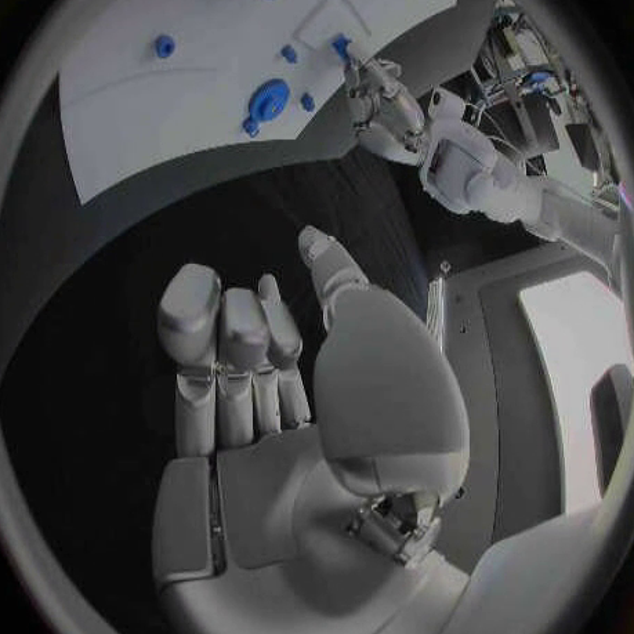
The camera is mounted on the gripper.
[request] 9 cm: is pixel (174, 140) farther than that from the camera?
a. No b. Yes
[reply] b
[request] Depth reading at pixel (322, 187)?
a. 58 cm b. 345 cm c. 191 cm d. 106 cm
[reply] d
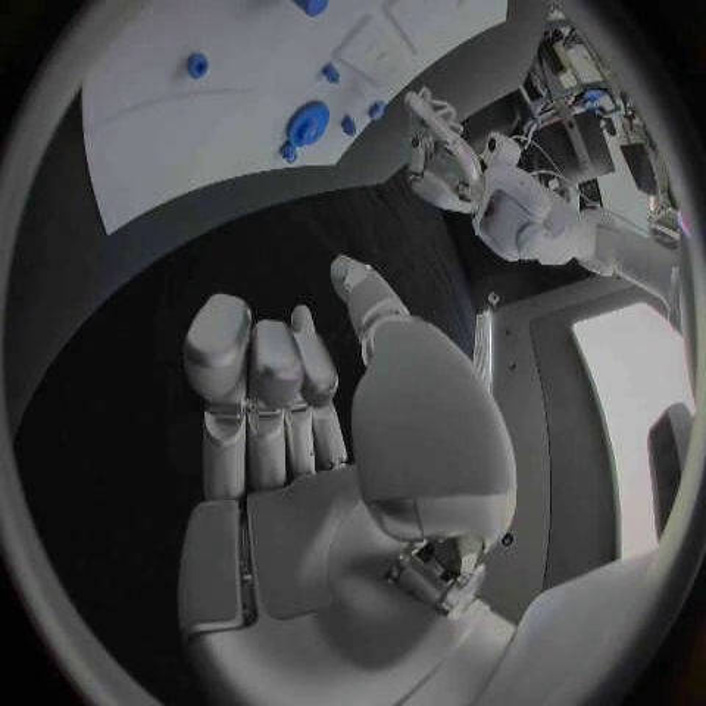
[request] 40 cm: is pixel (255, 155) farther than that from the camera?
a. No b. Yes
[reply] a
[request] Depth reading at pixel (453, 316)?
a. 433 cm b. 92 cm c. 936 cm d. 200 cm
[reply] d
